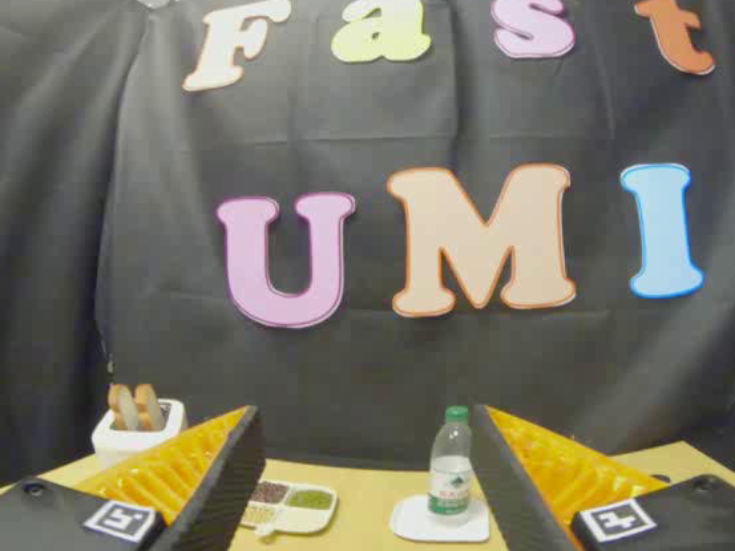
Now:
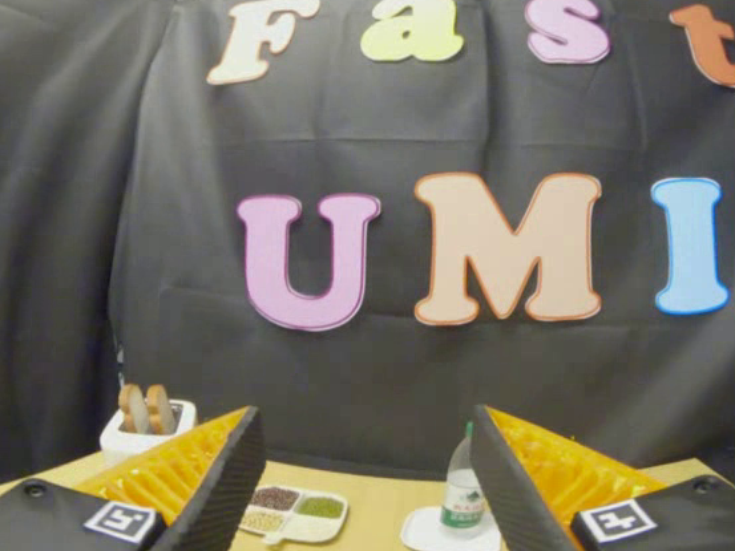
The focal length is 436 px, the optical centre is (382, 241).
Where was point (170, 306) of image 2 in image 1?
[156, 308]
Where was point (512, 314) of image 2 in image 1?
[488, 303]
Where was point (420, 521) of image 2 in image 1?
[408, 509]
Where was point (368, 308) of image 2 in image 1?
[348, 303]
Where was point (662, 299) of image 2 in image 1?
[637, 283]
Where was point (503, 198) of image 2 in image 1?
[474, 191]
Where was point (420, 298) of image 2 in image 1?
[398, 291]
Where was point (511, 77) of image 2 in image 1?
[479, 73]
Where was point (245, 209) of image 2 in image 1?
[224, 211]
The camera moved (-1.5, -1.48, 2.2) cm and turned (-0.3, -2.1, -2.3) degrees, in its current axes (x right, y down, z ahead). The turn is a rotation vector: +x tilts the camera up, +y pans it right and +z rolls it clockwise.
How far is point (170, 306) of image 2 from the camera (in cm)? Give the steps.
Same point in image 1: (156, 308)
Lens distortion: too large to triangulate
Depth ≈ 90.4 cm
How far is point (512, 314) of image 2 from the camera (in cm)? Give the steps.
Same point in image 1: (488, 303)
Lens distortion: too large to triangulate
Depth ≈ 76.1 cm
